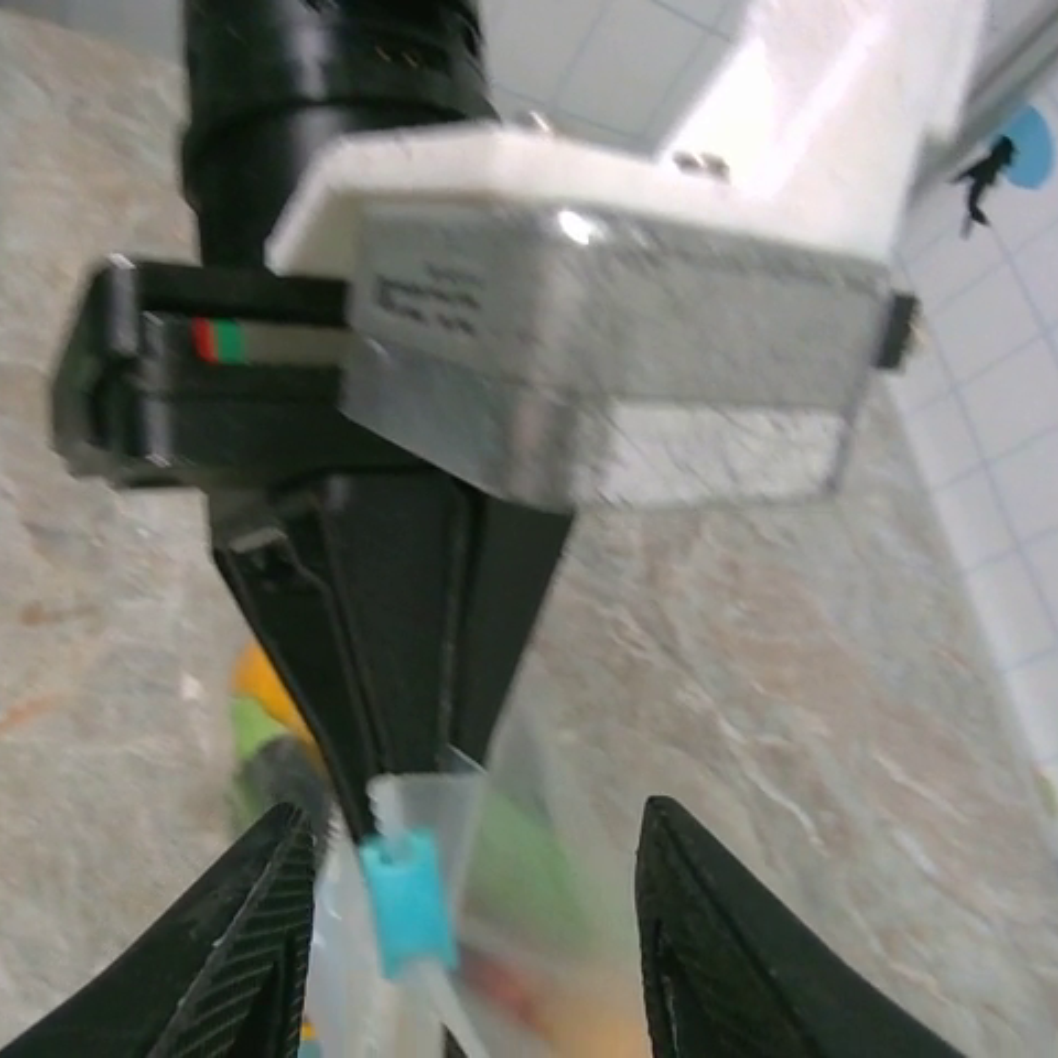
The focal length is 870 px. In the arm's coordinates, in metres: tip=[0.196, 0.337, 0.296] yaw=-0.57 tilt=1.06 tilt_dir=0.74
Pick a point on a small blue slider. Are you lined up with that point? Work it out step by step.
Small blue slider: at (400, 865)
Where the gripper would land if lowered straight down: (161, 991)
Gap right in the picture ~ 0.009 m
Gap up in the picture ~ 0.007 m
Picture right, in the arm's axes = (cos(yaw), sin(yaw)) = (cos(-0.57), sin(-0.57)) = (0.842, -0.540)
Picture up, in the arm's axes = (-sin(yaw), cos(yaw)) = (0.540, 0.842)
Move = gap right * picture right + gap up * picture up = 0.009 * (0.842, -0.540) + 0.007 * (0.540, 0.842) = (0.011, 0.001) m
Target = tip + move = (0.196, 0.337) + (0.011, 0.001) = (0.207, 0.338) m
Length of the move = sqrt(0.011**2 + 0.001**2) = 0.011 m
Lined up (within 0.02 m)? 0.011 < 0.02, so yes
